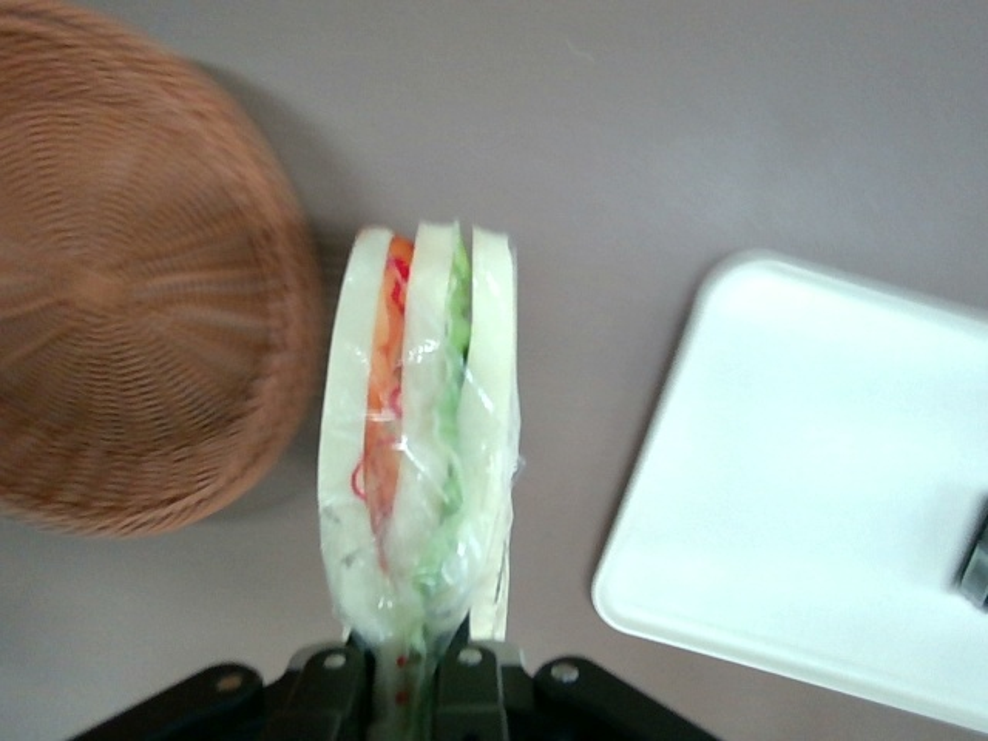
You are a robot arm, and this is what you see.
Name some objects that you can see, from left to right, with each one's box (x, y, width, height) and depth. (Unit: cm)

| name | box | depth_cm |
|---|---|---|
| brown wicker basket | [0, 0, 323, 536] | 37.3 |
| white tray | [593, 255, 395, 477] | 39.4 |

